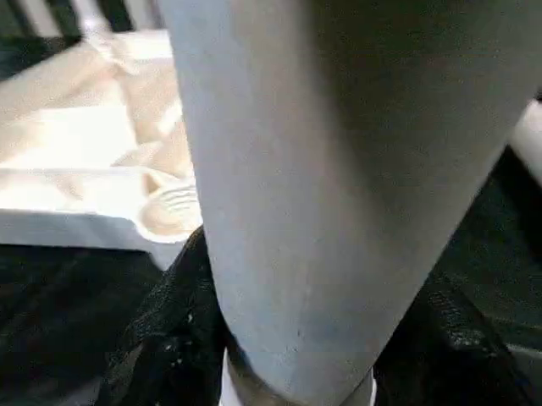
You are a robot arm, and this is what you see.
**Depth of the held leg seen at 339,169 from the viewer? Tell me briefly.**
Close to 1.6 inches.

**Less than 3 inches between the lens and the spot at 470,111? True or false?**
True

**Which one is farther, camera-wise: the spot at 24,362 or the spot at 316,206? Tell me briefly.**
The spot at 24,362 sits farther back.

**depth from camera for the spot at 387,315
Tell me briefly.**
I'd estimate 2.5 inches.

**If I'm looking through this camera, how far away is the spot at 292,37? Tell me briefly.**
Maybe 1.3 inches.

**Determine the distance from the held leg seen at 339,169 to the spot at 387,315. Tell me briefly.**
1.5 inches

